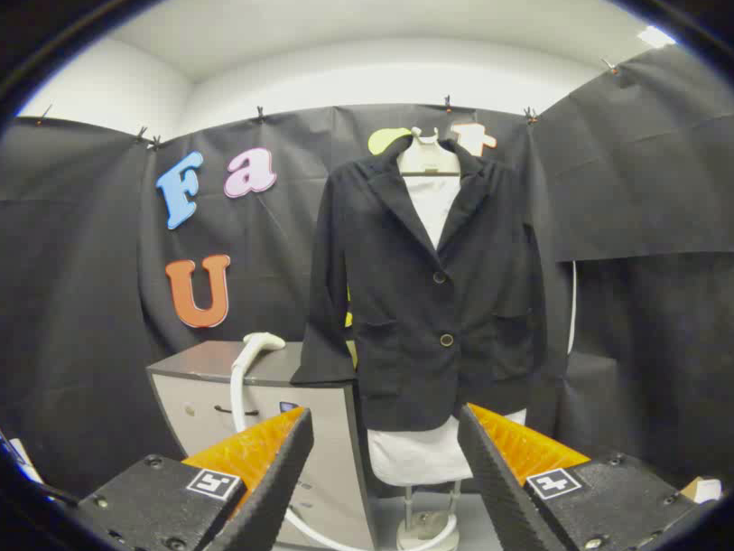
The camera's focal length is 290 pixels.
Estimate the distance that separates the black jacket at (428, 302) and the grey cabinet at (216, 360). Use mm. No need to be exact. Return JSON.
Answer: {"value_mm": 528}
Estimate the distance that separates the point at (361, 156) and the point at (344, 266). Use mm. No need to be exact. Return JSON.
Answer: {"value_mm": 643}
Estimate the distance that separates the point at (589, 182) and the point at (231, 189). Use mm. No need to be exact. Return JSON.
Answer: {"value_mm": 1251}
